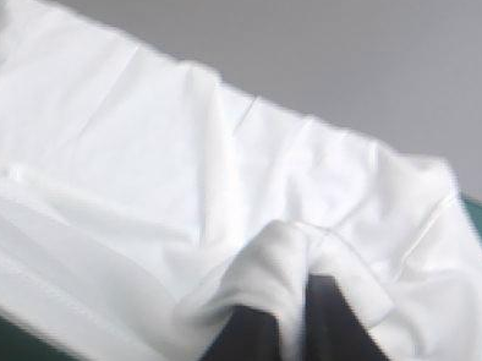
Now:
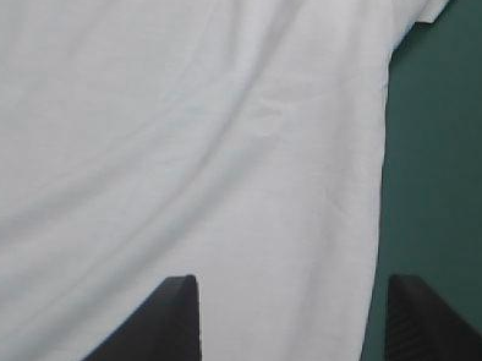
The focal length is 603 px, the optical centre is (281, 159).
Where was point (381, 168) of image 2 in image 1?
out of view
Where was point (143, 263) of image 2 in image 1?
out of view
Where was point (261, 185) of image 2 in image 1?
out of view
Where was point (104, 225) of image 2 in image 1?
out of view
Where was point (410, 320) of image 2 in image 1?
on the gripper
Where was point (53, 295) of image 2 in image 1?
out of view
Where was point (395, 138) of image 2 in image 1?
out of view
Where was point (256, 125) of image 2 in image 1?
out of view
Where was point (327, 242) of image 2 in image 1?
out of view
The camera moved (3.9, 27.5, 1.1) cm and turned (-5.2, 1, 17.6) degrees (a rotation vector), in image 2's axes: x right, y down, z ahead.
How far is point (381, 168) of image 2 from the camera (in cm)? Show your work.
Same point in image 1: out of view, so can't triangulate
Depth ≈ 32.8 cm
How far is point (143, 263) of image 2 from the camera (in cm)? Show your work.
Same point in image 1: out of view, so can't triangulate
Depth ≈ 31.2 cm
